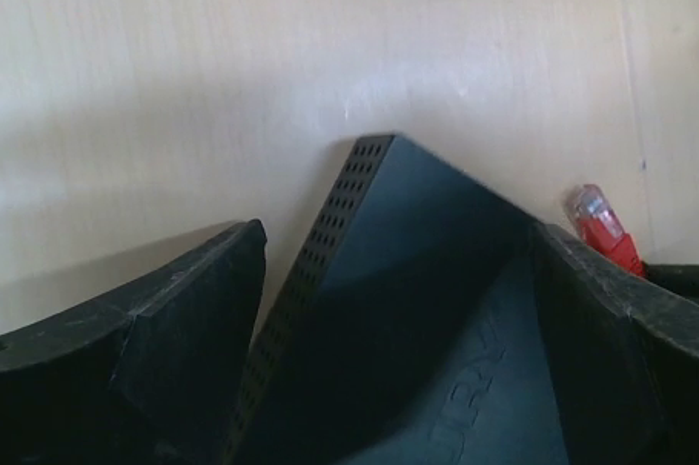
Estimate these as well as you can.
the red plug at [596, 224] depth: 0.194 m
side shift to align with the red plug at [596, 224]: 0.063 m right
